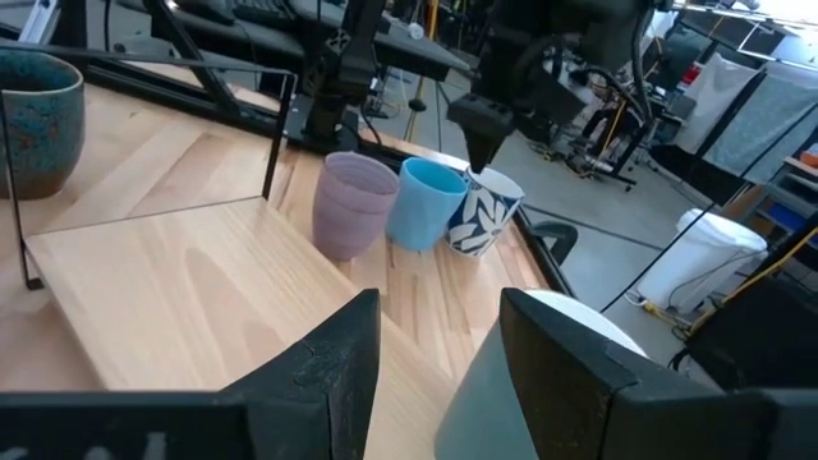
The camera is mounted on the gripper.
> Hey, is the blue mug at x=427, y=212 within 230mm of your fingertips right now? (yes/no)
no
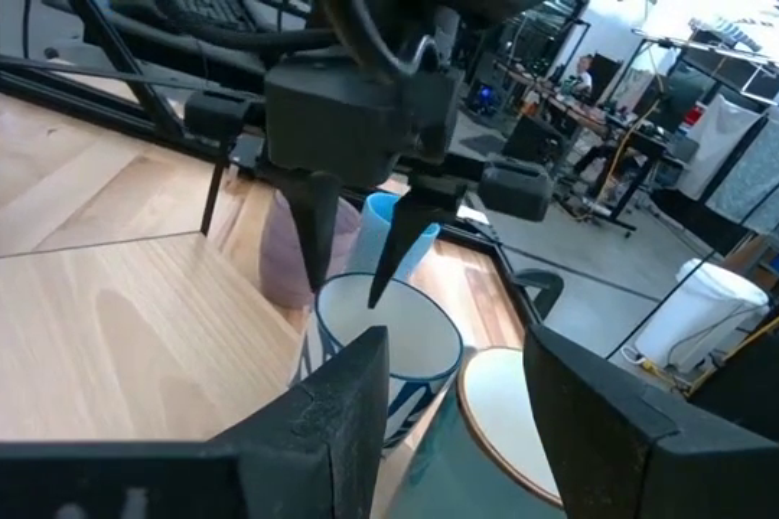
> Hey, is the white blue-rimmed mug at x=426, y=340 within 100mm of your fingertips right now? (yes/no)
no
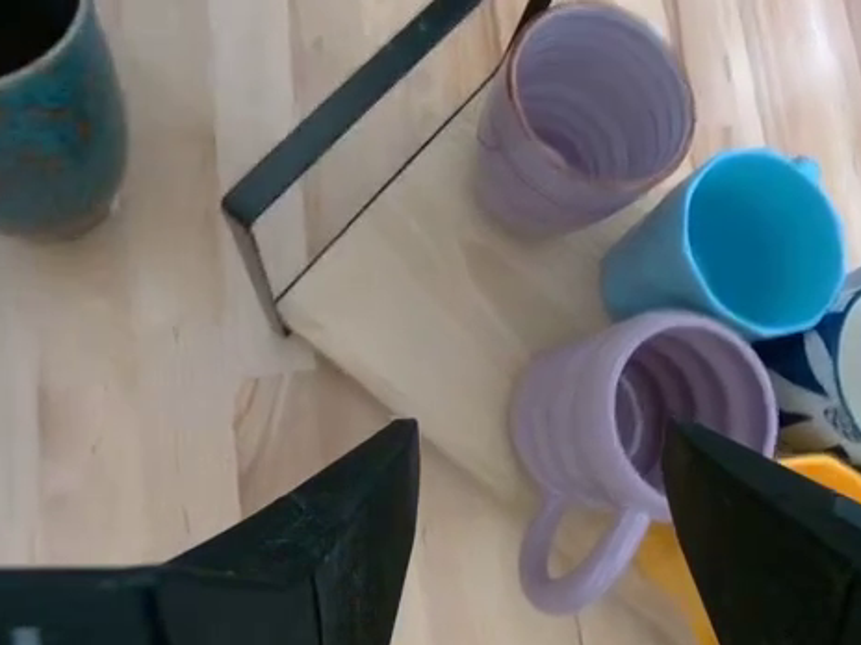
> Hey, is the ribbed lilac mug at x=589, y=117 within 200mm of your fingertips right now? (yes/no)
no
